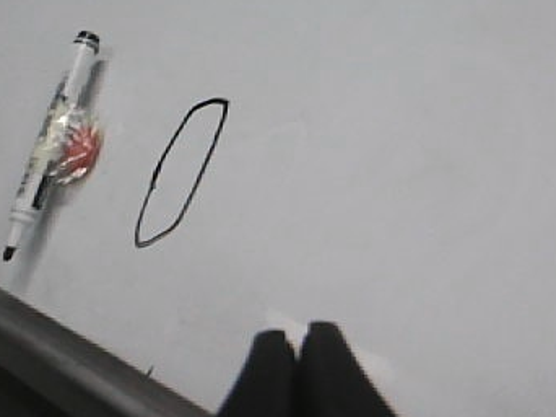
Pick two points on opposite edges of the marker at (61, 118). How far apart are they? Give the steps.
Actual size ≈ 13.7 cm
Opposite edges: (7, 260), (94, 35)
Apparent size = √((94 − 7)² + (260 − 35)²) = 241 px
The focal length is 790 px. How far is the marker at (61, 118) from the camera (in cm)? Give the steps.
Distance = focal length × actual size ÷ apparent size = 790 × 13.7 ÷ 241 = 44.9 cm
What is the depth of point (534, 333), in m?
0.283
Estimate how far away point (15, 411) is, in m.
0.544
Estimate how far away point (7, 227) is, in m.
0.475
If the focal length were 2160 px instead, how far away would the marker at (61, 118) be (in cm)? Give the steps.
Distance = focal length × actual size ÷ apparent size = 2160 × 13.7 ÷ 241 = 122.8 cm
